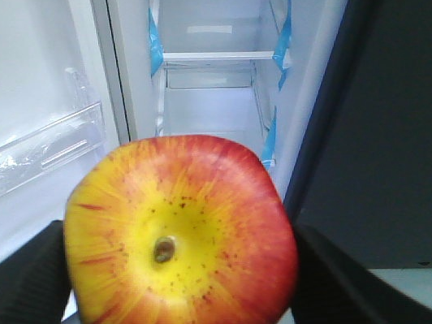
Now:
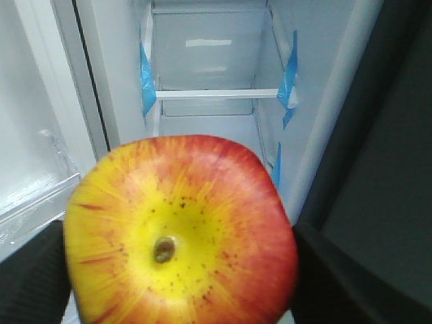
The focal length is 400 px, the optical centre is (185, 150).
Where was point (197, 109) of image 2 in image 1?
[199, 81]
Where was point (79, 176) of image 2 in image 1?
[98, 106]
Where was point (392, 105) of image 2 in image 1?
[370, 51]
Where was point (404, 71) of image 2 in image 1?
[380, 19]
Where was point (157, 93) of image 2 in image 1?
[163, 55]
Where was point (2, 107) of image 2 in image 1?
[35, 42]
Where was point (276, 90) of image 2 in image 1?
[272, 52]
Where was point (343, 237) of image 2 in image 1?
[331, 188]
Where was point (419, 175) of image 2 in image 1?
[397, 121]
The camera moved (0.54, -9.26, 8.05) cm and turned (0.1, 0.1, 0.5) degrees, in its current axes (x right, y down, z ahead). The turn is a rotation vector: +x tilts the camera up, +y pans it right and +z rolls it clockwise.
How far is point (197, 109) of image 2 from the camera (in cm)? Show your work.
Match in image 1: (199, 81)
Lens distortion: small
With the camera's turn undone = (199, 81) rotated by (-0.1, -0.1, -0.5) degrees = (198, 82)
Parallax in y = 82 - 109 = -27 px
Pixels from centre = 82 - 150 = -68 px
Depth = (focal length · move down - pixels from centre · move ahead) / parallax = (400 · (-9.26) - (-68) · 8.05) / (-27) = (-3704 - (-547.4)) / (-27) = -3156.6 / (-27) = 116.9 cm
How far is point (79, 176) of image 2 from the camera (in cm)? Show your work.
Match in image 1: (98, 106)
Lens distortion: small
With the camera's turn undone = (98, 106) rotated by (-0.1, -0.1, -0.5) degrees = (97, 107)
Parallax in y = 107 - 176 = -69 px
Pixels from centre = 107 - 150 = -43 px
Depth = (focal length · move down - pixels from centre · move ahead) / parallax = (400 · (-9.26) - (-43) · 8.05) / (-69) = (-3704 - (-346.15)) / (-69) = -3357.85 / (-69) = 48.7 cm
